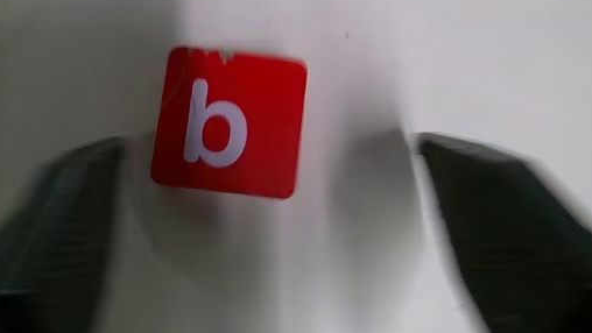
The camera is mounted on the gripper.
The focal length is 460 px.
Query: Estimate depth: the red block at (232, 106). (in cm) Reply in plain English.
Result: About 9.8 centimeters.
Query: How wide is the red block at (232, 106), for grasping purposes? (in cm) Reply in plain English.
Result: The red block at (232, 106): about 3.0 centimeters.
